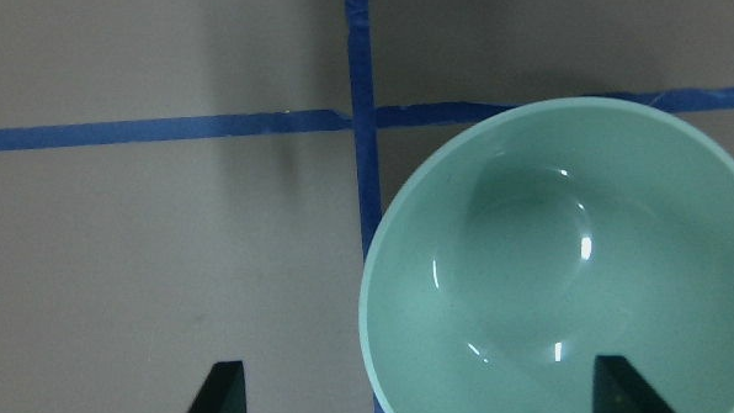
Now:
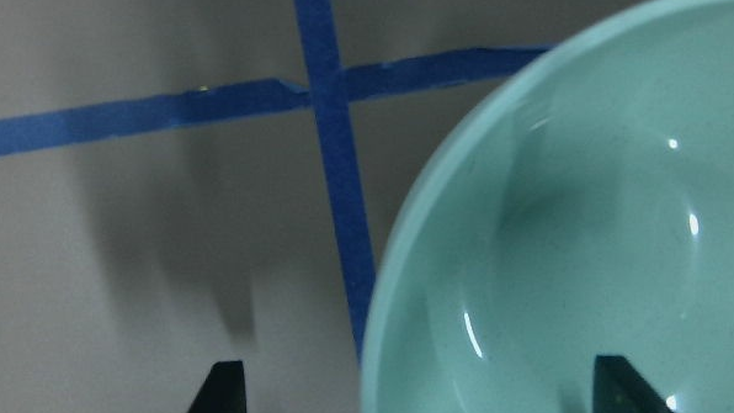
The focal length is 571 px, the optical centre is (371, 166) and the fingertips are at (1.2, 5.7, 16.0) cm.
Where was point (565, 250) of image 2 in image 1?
[508, 241]
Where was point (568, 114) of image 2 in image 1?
[516, 151]
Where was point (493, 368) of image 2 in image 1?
[452, 310]
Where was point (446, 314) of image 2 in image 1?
[424, 271]
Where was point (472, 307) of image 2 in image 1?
[442, 270]
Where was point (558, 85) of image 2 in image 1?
[510, 132]
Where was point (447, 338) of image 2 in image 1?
[423, 286]
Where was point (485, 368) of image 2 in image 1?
[447, 309]
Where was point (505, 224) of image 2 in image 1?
[469, 218]
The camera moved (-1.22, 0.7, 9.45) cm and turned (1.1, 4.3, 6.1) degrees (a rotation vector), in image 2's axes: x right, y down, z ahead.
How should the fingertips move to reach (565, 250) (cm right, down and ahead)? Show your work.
Same point in image 1: (508, 241)
Lens distortion: small
Without the rotation = (508, 241) rotated by (-1.1, -4.3, -6.1) degrees = (471, 238)
Parallax in x = 471 - 565 = -94 px
Pixels from centre = 471 - 371 = 100 px
Depth = (focal length * move right - pixels from centre * move ahead) / parallax = (571 * (-1.22) - 100 * 9.45) / (-94) = (-696.62 - 945) / (-94) = -1641.62 / (-94) = 17.5 cm
Right of the camera = (x - centre x) * depth / focal length = (565 - 371) * 17.5 / 571 = 5.9 cm
Down from the camera = (y - centre y) * depth / focal length = (250 - 166) * 17.5 / 571 = 2.6 cm
From the fingertips = (right, down, depth) - fingertips = (5.9, 2.6, 17.5) - (1.2, 5.7, 16.0) = (4.7, -3.1, 1.5) cm
Is that point where the fingertips would close? no
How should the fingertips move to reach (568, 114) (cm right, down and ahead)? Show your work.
Same point in image 1: (516, 151)
Lens distortion: small
Without the rotation = (516, 151) rotated by (-1.1, -4.3, -6.1) degrees = (469, 149)
Parallax in x = 469 - 568 = -99 px
Pixels from centre = 469 - 371 = 98 px
Depth = (focal length * move right - pixels from centre * move ahead) / parallax = (571 * (-1.22) - 98 * 9.45) / (-99) = (-696.62 - 926.1) / (-99) = -1622.72 / (-99) = 16.4 cm
Right of the camera = (x - centre x) * depth / focal length = (568 - 371) * 16.4 / 571 = 5.7 cm
Down from the camera = (y - centre y) * depth / focal length = (114 - 166) * 16.4 / 571 = -1.5 cm
From the fingertips = (right, down, depth) - fingertips = (5.7, -1.5, 16.4) - (1.2, 5.7, 16.0) = (4.5, -7.2, 0.4) cm
Is that point where the fingertips would close? no
